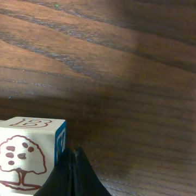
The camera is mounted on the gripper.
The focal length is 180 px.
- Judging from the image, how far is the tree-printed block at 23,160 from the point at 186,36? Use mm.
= 111
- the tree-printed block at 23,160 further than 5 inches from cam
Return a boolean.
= False
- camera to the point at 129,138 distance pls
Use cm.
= 10.8
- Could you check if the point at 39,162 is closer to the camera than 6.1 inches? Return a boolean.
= True
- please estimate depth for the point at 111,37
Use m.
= 0.109
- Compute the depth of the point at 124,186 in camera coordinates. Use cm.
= 10.7
